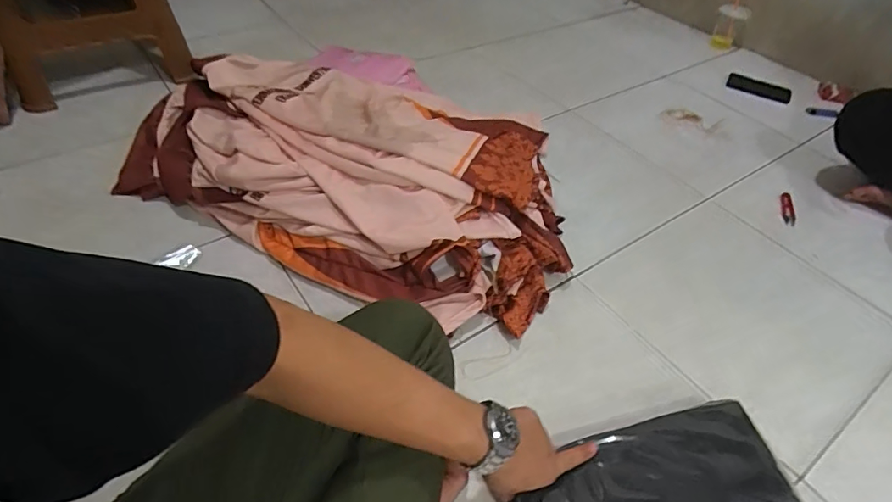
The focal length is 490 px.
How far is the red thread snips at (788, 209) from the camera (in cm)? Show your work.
Opposite edges: (784, 192), (791, 226)
Physical size ≈ 7.0 cm
Size in pixels = sqrt((791 - 784)^2 + (226 - 192)^2) = 35 px
Distance = focal length * physical size / size in pixels = 490 * 7.0 / 35 = 98.0 cm
